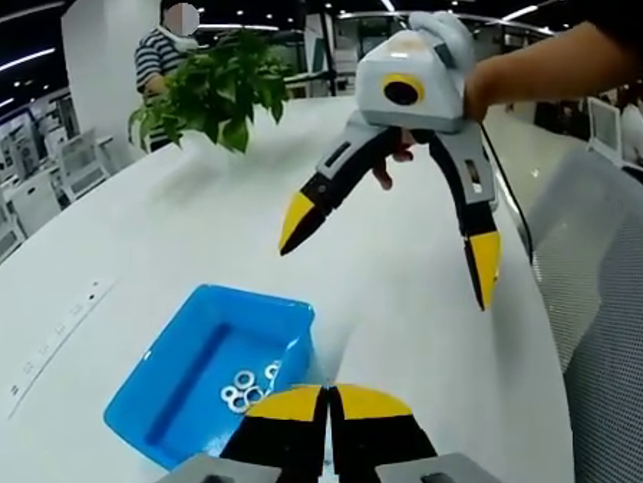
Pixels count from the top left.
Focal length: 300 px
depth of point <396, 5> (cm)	411.6
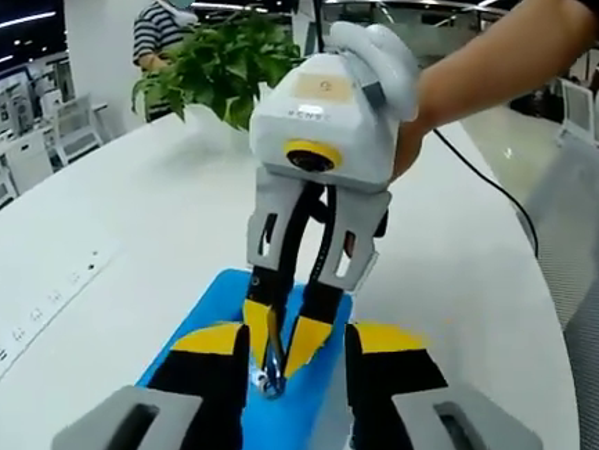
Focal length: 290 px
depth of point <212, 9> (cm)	376.0
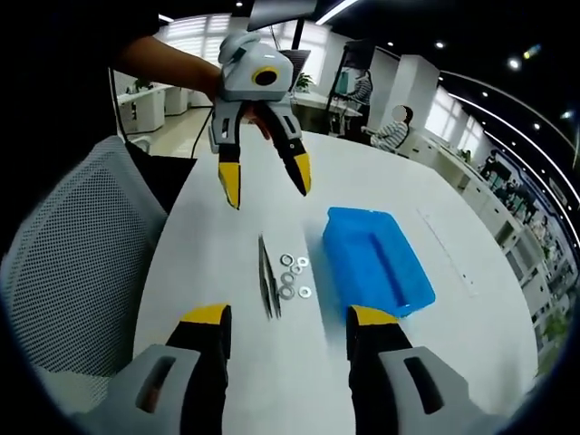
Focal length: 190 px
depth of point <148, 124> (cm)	221.4
